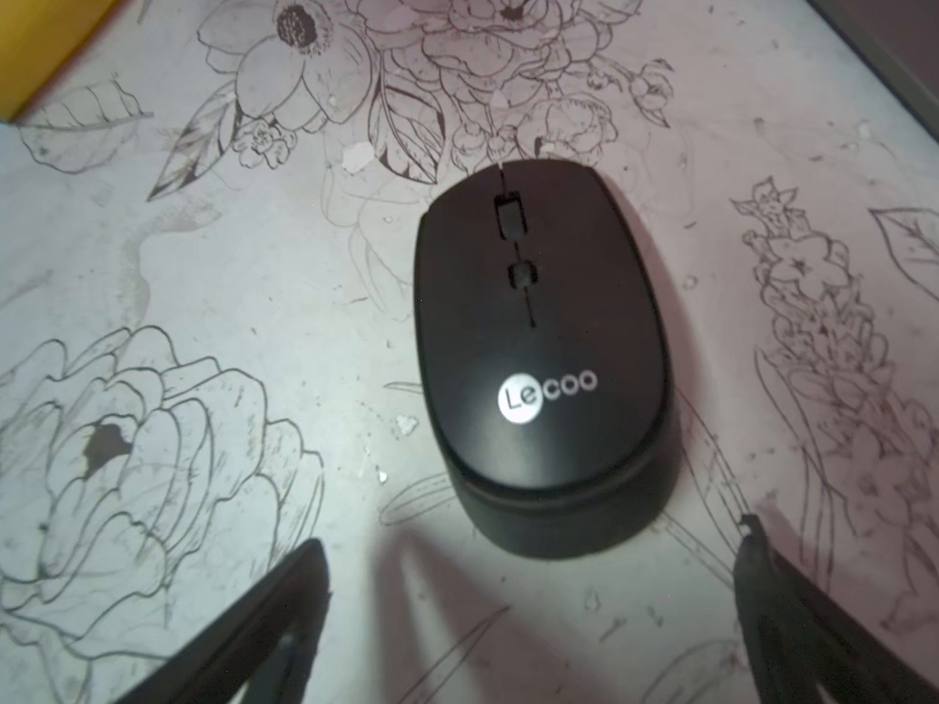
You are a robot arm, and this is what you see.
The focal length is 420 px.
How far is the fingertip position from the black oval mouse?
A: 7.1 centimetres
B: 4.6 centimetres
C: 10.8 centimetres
B
